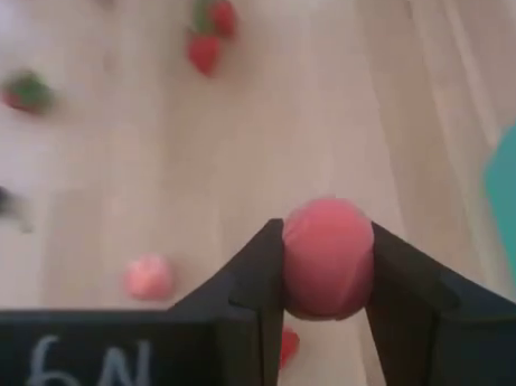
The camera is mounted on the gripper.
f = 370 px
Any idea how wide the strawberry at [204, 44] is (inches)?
It's about 1.1 inches across.

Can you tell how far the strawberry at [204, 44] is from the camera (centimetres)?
It's about 31.5 centimetres away.

